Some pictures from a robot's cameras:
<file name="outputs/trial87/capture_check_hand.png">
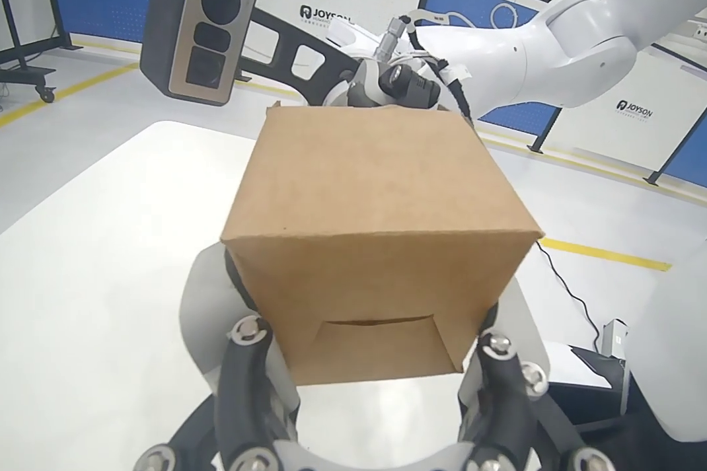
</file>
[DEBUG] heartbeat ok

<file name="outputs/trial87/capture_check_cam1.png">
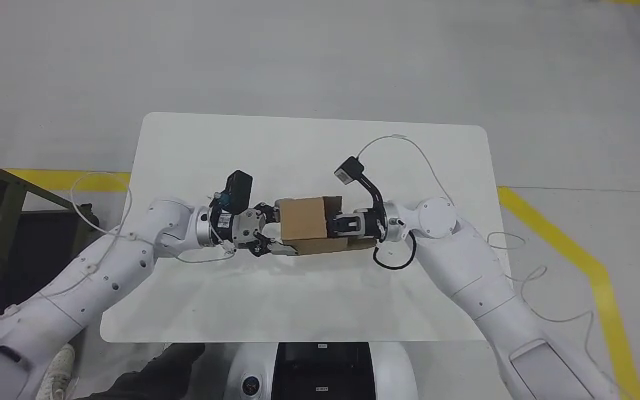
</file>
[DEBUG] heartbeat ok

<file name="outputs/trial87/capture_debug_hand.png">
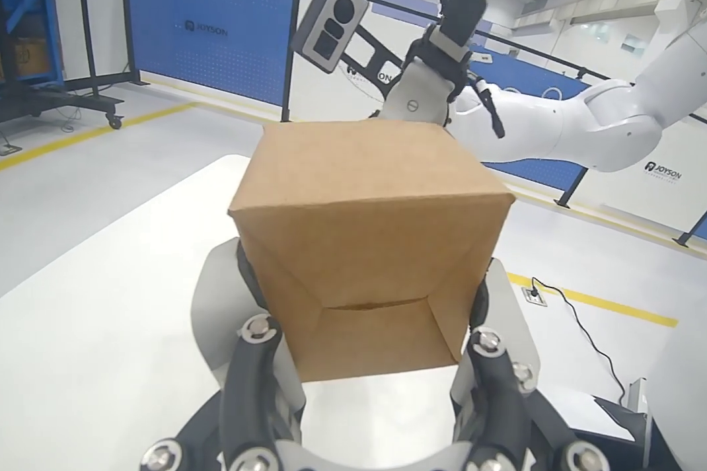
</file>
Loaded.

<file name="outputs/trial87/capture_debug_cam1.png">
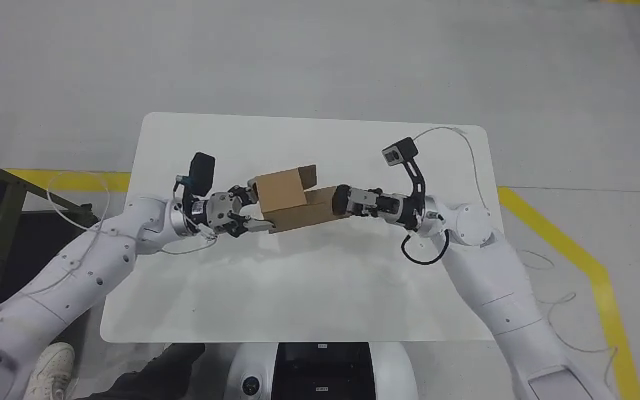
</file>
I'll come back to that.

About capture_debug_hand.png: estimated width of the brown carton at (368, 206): 8 centimeters
